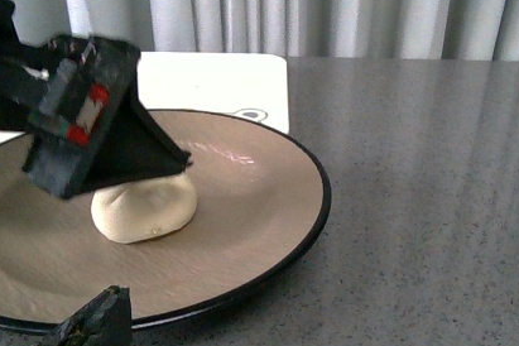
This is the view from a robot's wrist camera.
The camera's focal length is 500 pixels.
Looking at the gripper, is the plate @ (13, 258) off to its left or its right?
Left
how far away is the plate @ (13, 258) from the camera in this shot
26.3 centimetres
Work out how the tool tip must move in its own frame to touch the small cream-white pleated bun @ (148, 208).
8.2 centimetres to the left / 7.8 centimetres down / 15.7 centimetres forward
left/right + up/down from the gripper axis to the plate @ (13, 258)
15.0 centimetres to the left / 9.4 centimetres down
